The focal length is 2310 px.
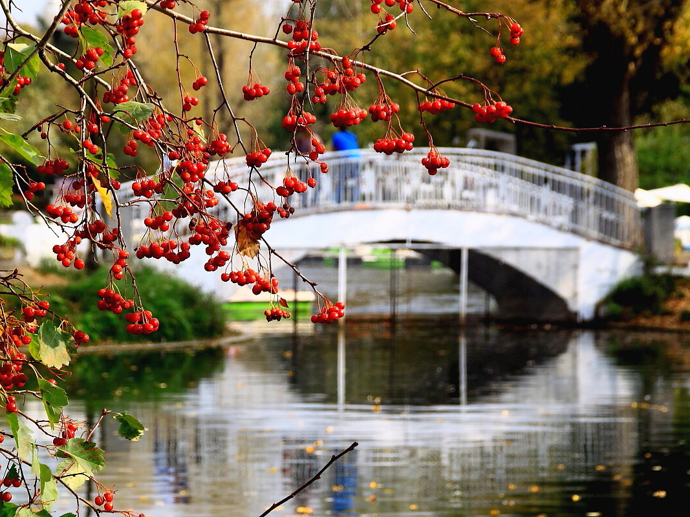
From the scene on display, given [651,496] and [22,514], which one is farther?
[651,496]

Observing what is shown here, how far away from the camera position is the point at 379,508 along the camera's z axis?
17406 millimetres

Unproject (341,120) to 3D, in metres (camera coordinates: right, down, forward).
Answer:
(-0.01, -0.35, 5.80)

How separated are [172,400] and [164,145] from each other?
2292 cm

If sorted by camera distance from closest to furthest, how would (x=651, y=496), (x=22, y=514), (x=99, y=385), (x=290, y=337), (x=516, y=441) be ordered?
(x=22, y=514) < (x=651, y=496) < (x=516, y=441) < (x=99, y=385) < (x=290, y=337)

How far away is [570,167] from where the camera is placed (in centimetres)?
7467

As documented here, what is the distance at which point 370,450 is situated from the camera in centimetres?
2217

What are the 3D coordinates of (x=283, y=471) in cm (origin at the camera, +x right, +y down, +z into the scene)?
(-53, 185, 2002)

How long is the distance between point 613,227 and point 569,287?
208 centimetres

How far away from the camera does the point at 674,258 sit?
51.8 m

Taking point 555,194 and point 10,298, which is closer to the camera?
point 10,298

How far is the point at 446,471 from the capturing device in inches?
801

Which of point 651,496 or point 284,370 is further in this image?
point 284,370

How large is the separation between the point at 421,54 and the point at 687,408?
39.8 meters

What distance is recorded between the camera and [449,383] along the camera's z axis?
106 ft

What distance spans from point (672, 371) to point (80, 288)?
1124 centimetres

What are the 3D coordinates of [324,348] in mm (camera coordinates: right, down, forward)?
(-377, 1642, 42063)

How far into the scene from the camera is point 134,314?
5.79m

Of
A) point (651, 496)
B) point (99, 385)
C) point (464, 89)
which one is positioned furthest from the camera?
point (464, 89)

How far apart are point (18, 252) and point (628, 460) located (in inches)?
931

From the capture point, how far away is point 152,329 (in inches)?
228

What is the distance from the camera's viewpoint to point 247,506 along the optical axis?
17408 mm

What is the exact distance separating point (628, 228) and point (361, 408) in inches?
1007
